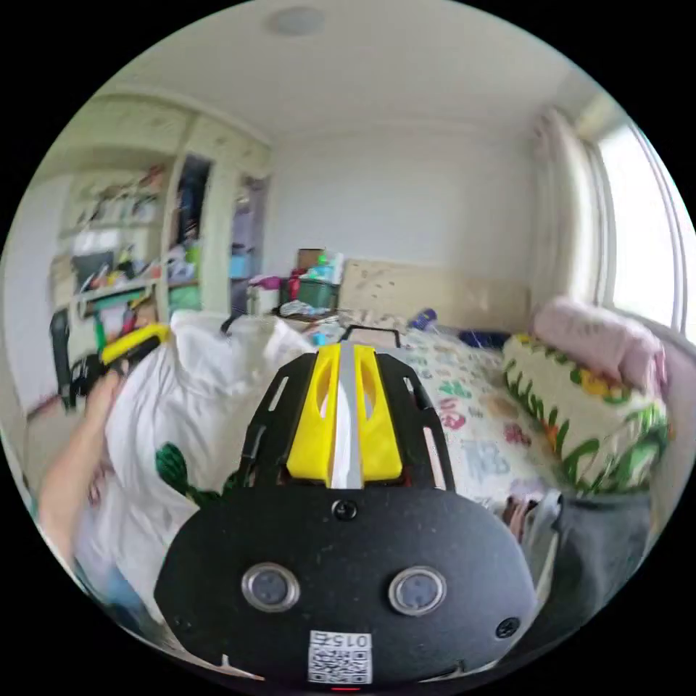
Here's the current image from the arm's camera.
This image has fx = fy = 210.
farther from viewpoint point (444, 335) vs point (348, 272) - Point (348, 272)
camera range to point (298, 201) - 2.35 m
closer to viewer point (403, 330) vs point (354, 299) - Point (403, 330)
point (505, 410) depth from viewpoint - 0.78 m
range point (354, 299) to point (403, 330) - 0.80 m
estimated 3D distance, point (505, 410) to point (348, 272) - 2.18 m
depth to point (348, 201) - 2.19 m
